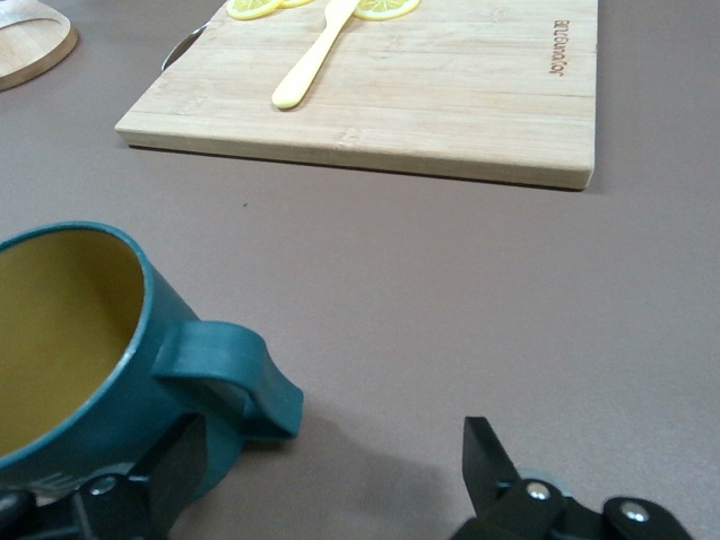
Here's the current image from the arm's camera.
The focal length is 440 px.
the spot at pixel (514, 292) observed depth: 8.5 in
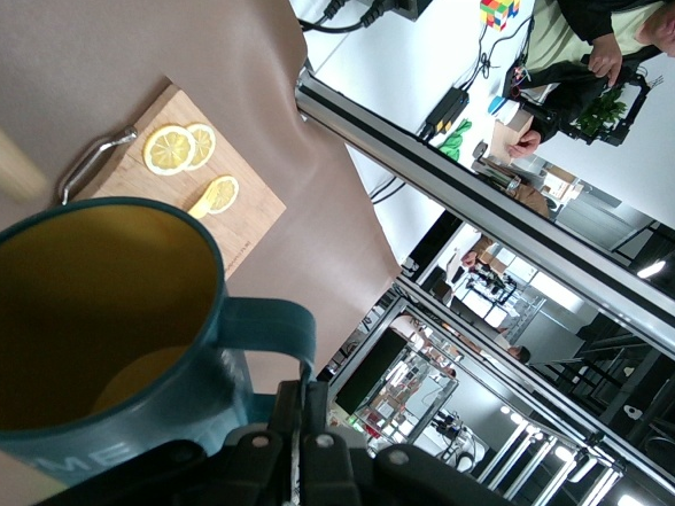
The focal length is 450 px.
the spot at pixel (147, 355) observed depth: 7.4 in
